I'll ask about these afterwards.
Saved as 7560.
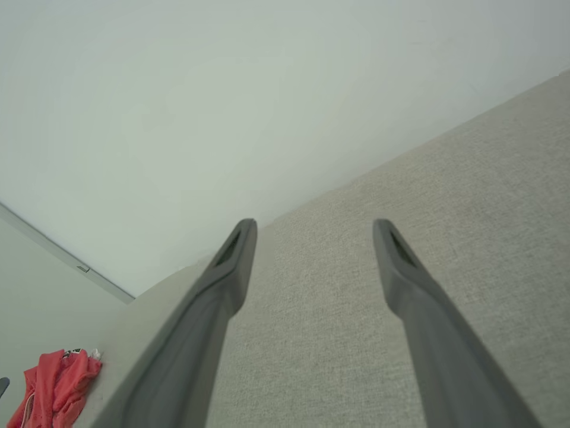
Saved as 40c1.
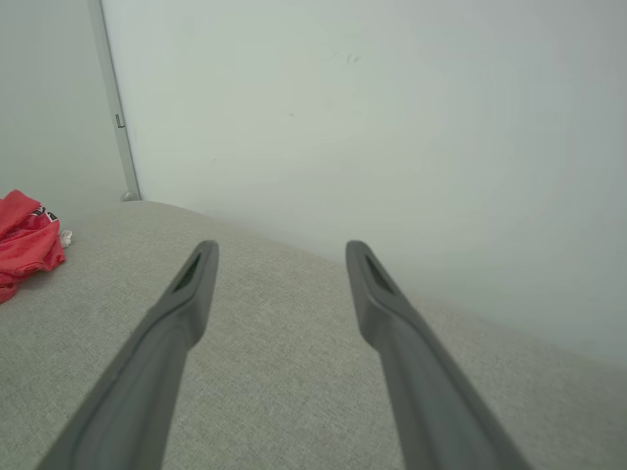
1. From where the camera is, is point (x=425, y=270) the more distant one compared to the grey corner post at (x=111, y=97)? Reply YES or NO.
NO
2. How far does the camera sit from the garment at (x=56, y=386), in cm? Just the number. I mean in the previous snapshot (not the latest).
50.3
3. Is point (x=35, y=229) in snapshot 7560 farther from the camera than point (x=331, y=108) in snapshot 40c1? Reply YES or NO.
YES
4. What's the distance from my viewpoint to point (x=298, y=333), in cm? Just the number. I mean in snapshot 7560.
27.7
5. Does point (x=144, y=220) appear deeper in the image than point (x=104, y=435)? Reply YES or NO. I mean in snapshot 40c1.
YES
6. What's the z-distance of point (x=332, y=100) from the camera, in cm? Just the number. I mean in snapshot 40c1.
53.3
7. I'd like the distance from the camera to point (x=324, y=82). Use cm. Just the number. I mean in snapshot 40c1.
52.9
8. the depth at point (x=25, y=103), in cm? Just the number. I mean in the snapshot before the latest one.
71.5
